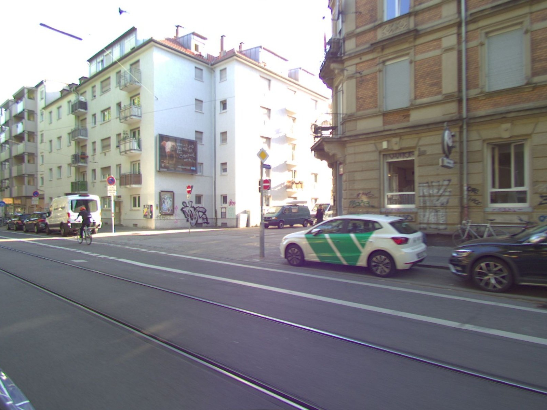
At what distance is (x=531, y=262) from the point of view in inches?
249

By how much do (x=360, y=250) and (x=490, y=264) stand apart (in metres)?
2.70

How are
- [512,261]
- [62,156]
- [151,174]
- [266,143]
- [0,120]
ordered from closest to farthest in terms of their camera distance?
[512,261] → [151,174] → [266,143] → [62,156] → [0,120]

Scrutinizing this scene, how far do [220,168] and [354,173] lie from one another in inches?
677

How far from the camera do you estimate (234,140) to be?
28982 mm

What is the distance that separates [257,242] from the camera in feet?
53.0

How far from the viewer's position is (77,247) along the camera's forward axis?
14364 millimetres

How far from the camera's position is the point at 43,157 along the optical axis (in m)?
43.2

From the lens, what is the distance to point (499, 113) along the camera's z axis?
11.8m

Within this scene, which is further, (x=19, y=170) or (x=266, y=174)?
(x=19, y=170)

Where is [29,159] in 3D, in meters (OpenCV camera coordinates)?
(-34.71, -6.25, 47.54)

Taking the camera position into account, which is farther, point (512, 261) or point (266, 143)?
point (266, 143)

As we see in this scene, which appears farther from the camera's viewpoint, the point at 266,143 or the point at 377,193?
the point at 266,143

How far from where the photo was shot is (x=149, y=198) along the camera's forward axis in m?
26.7

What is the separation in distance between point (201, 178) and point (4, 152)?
46.3m

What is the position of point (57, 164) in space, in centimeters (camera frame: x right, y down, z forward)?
(-2540, -457, 3943)

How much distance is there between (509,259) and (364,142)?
9053 mm

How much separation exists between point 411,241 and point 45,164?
47.0 m

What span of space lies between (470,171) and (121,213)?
27.6 m

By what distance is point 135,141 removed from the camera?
2721 cm

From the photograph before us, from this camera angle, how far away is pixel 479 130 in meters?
12.4

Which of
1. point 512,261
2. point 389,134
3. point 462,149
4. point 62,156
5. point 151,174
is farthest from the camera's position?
point 62,156

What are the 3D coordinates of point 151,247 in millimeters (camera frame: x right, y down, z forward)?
(-5226, 1787, 14553)
